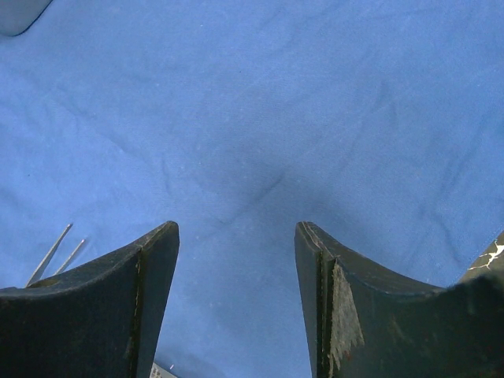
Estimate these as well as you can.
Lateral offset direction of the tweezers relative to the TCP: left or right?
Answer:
left
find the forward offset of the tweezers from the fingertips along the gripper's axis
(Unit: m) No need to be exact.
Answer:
0.04
